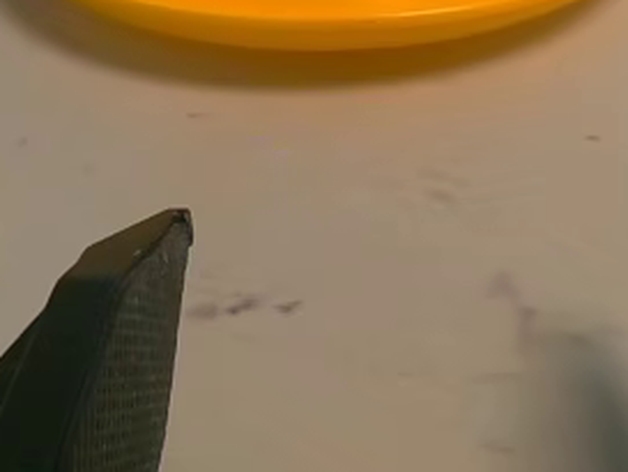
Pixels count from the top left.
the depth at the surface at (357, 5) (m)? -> 0.233 m
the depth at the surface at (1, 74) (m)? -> 0.219 m
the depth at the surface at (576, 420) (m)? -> 0.137 m
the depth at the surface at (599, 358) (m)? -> 0.146 m
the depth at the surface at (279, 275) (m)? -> 0.164 m
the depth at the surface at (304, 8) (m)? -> 0.234 m
